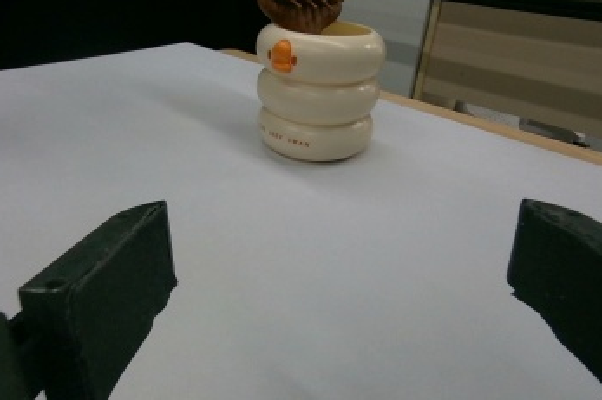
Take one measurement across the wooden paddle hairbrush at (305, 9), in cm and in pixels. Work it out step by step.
Actual size ≈ 6.4 cm
Edge pixels: (262, 9), (340, 9)
Apparent size = 340 − 262 = 78 px
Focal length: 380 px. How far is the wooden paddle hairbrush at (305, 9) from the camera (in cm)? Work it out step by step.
Depth = focal length × actual size / apparent size = 380 × 6.4 / 78 = 31.2 cm
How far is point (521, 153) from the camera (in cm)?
36.1
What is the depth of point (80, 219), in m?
0.234
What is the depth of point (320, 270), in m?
0.211
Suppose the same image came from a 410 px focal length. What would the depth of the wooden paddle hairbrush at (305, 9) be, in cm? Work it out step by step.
Depth = focal length × actual size / apparent size = 410 × 6.4 / 78 = 33.6 cm
